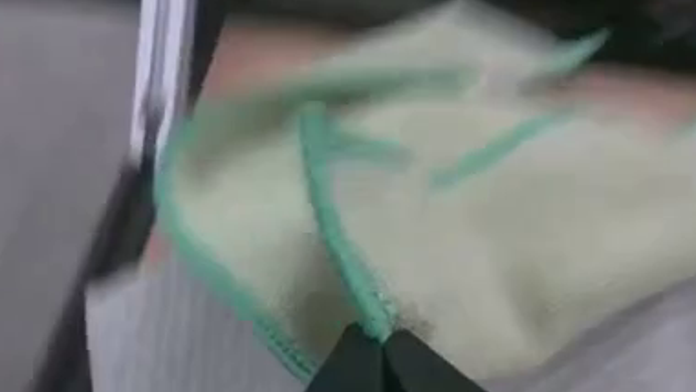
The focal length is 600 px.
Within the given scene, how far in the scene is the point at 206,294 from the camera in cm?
21.7

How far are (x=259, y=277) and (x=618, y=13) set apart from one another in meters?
0.271

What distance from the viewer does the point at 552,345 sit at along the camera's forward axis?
0.198 metres

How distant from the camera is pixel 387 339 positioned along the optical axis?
96 mm

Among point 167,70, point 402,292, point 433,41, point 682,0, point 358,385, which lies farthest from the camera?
point 682,0

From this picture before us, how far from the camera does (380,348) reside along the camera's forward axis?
0.091 metres

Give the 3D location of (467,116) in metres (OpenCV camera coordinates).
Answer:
(0.049, -0.032, 0.251)

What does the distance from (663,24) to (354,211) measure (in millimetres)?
243

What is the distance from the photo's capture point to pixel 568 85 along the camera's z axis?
0.327 meters

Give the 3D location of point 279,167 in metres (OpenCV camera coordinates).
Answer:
(-0.027, -0.011, 0.231)

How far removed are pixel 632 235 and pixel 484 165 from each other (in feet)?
0.193

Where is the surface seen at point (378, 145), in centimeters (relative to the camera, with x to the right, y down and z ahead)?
(1.1, -1.9, 23.5)

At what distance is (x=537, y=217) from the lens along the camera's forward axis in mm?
223

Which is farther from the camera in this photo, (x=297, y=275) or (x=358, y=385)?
(x=297, y=275)

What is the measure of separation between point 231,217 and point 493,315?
9.7 centimetres

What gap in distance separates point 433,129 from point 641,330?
0.349 ft

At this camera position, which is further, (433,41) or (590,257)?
(433,41)

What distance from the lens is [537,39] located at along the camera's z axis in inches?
13.53

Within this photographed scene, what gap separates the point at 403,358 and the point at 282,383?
0.125 m

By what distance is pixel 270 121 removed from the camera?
0.796 feet

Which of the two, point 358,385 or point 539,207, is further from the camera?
point 539,207

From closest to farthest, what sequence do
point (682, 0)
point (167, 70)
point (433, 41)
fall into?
point (167, 70), point (433, 41), point (682, 0)

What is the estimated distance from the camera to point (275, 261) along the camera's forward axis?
0.206 metres
